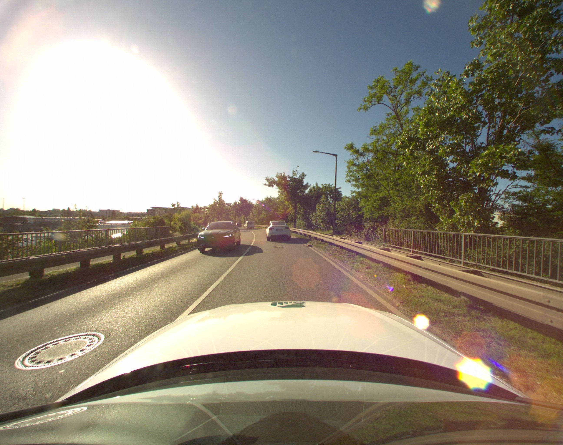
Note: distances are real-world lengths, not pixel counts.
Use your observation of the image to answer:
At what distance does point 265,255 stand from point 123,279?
517 centimetres

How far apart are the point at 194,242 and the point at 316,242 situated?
8.69m

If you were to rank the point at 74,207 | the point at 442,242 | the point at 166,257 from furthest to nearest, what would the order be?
the point at 74,207 > the point at 166,257 > the point at 442,242

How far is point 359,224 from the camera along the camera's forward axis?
56.3 feet

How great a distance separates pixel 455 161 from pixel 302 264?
5.93m

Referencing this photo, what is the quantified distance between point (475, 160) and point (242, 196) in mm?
71530

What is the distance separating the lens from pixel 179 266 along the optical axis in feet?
25.3

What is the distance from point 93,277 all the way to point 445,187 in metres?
11.6

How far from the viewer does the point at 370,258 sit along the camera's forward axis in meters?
7.33

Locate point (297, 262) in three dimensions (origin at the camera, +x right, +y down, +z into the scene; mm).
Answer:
(423, 1508, 7762)

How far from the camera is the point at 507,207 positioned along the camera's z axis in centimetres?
1174

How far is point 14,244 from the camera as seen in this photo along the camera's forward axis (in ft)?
27.5

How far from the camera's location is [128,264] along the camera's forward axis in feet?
25.0

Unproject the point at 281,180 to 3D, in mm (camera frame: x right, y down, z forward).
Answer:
(-579, -5477, 28394)

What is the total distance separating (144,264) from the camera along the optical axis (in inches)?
316

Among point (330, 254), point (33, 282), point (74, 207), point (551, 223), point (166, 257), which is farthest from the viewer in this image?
point (74, 207)

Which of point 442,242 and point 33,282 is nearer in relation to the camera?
point 33,282

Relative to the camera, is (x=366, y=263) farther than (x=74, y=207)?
No

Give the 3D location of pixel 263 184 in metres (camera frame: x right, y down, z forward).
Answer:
(-2.92, -4.84, 27.90)

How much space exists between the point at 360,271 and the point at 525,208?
10.9m

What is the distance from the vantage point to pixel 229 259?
28.7 ft

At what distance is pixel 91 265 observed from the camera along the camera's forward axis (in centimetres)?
671

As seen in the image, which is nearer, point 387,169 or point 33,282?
point 33,282
